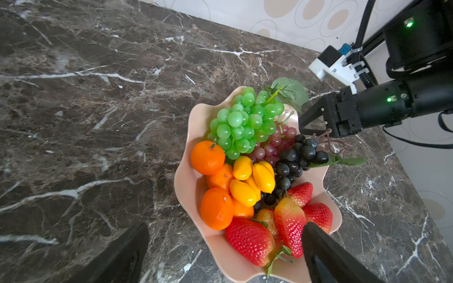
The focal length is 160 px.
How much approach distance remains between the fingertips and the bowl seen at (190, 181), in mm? 100 mm
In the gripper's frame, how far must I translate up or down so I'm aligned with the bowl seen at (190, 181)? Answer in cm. down: 4.7 cm
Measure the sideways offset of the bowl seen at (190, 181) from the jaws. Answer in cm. left: 4.2 cm
